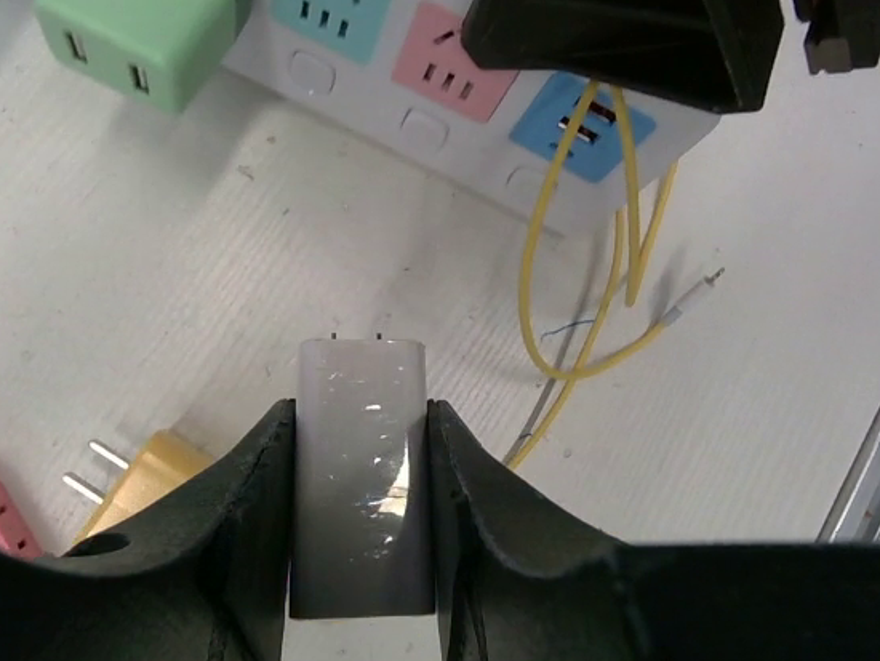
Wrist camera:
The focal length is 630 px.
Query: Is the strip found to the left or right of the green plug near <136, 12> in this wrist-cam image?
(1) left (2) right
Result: 2
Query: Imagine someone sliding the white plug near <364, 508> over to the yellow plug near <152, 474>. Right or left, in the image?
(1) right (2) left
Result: 2
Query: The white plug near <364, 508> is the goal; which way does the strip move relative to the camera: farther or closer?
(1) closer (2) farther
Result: 1
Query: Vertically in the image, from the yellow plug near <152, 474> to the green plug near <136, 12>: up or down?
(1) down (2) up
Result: 2
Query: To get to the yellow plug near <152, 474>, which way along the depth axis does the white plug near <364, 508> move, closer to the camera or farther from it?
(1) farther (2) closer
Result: 1
